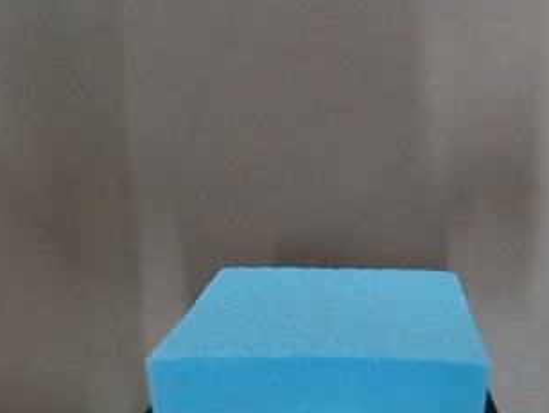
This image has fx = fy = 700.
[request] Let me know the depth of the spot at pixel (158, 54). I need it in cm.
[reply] roughly 18.5 centimetres
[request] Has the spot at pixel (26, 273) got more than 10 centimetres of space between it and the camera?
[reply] yes
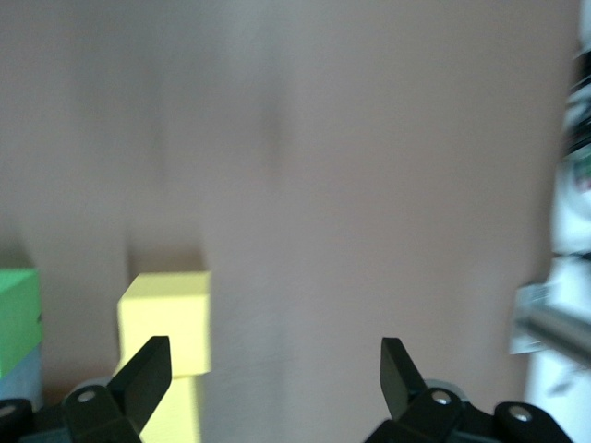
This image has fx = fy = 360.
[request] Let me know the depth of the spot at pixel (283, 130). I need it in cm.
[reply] roughly 31.2 centimetres
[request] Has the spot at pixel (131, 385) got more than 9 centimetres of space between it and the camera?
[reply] yes
